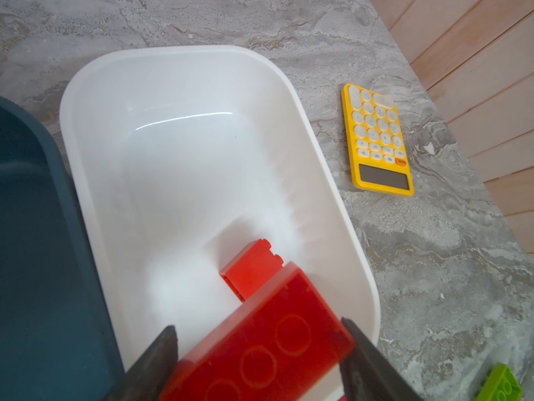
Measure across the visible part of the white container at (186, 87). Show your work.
Physical size ≈ 16.1 cm
Opposite edges: (90, 238), (331, 174)
Size in pixels = √((331 − 90)² + (238 − 174)²) = 249 px
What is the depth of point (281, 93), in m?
0.191
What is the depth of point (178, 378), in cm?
7.5
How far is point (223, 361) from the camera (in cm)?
7.4
